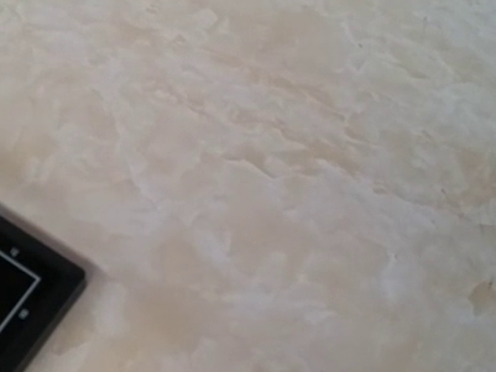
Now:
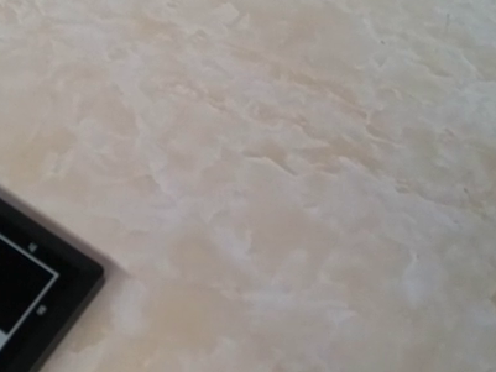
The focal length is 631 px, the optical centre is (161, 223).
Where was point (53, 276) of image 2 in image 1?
[35, 280]
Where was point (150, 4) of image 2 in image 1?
[129, 9]
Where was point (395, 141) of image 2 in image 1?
[372, 143]
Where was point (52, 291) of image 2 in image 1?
[34, 294]
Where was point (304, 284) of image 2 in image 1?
[284, 285]
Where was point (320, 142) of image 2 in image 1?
[299, 145]
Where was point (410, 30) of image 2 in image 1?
[387, 33]
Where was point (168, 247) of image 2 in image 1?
[149, 250]
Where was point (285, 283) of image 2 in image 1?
[264, 284]
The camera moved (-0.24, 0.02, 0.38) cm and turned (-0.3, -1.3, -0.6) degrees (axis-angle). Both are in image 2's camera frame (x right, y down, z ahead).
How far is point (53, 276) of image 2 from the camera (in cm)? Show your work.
Same point in image 1: (35, 280)
Lens distortion: small
With the camera's turn undone = (35, 280) rotated by (0.3, 1.3, 0.6) degrees = (49, 275)
Shift in x = 49 − 53 = -4 px, too small to triangulate
Depth ≈ 25.9 cm
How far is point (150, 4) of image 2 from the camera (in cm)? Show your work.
Same point in image 1: (129, 9)
Lens distortion: too large to triangulate
Depth ≈ 35.4 cm
